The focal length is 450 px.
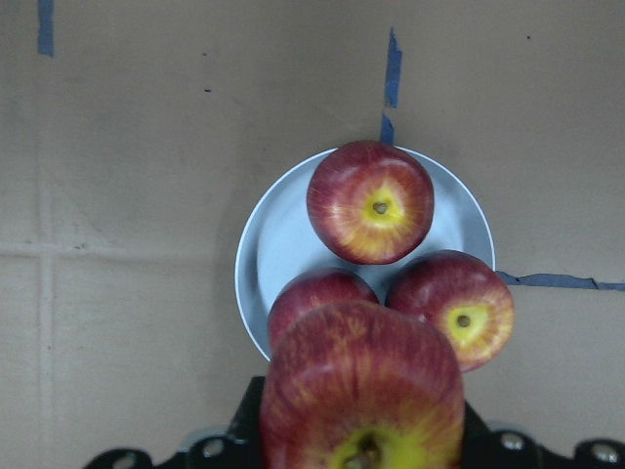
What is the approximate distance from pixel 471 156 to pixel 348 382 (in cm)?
25.8

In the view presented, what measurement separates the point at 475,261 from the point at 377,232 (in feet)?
0.224

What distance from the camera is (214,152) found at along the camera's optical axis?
1.048 ft

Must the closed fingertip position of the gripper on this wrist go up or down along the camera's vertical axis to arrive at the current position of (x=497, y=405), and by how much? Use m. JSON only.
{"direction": "down", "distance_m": 0.077}

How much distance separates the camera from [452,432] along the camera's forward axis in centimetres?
11.7

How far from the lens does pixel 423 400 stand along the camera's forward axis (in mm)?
114

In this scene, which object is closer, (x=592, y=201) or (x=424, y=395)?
(x=424, y=395)

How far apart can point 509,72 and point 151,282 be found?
0.977 ft

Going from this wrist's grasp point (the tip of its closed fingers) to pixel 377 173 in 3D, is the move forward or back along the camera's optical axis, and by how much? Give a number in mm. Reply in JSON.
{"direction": "forward", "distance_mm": 96}

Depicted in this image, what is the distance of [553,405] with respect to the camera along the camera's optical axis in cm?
36.2

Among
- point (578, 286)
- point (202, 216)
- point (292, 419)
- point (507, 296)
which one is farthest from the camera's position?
point (578, 286)

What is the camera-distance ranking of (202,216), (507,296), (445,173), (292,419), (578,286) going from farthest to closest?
(578,286)
(202,216)
(445,173)
(507,296)
(292,419)

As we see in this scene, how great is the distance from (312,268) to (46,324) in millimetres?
200

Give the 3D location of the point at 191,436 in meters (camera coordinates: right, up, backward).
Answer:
(-0.094, -0.155, -0.350)

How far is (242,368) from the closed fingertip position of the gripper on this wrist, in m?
0.200

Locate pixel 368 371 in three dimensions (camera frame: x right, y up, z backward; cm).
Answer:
(1.4, -3.4, -11.4)

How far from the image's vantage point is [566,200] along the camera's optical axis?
337mm

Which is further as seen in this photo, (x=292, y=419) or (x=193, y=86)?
(x=193, y=86)

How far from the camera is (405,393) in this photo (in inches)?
4.48

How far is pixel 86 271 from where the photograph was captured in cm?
32.7

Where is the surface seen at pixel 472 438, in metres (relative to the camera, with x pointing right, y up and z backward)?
(0.040, -0.051, -0.115)

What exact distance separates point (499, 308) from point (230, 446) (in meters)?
0.206

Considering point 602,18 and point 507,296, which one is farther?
point 602,18

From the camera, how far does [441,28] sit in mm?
314

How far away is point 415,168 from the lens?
0.262 metres

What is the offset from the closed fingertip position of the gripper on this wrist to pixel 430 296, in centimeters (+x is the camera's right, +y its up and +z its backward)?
(5.7, 2.2, -10.9)
